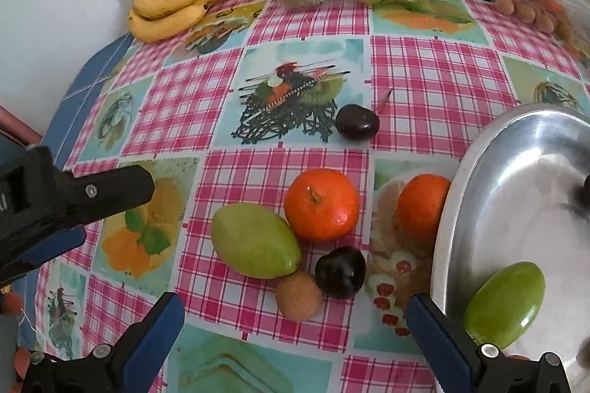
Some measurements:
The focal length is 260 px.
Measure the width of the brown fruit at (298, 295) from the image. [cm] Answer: 2.4 cm
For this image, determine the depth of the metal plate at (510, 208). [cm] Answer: 12.4 cm
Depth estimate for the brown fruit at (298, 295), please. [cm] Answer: 13.0 cm
